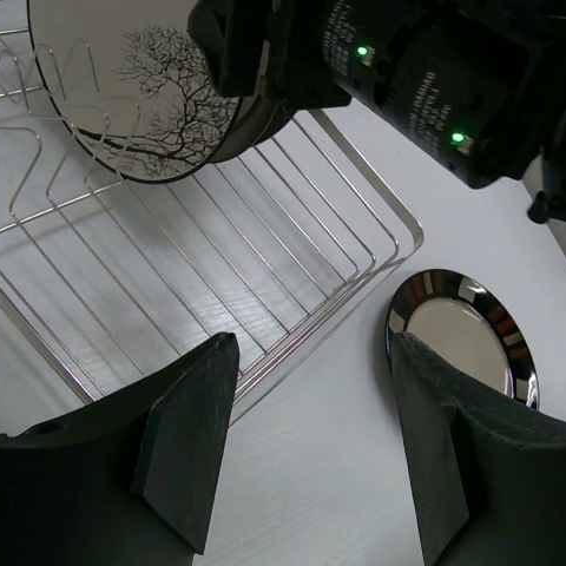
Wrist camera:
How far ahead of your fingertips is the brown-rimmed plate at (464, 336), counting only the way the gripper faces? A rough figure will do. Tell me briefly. Close to 22 cm.
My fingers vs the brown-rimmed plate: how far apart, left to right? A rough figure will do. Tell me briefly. For the brown-rimmed plate: 16 cm right.
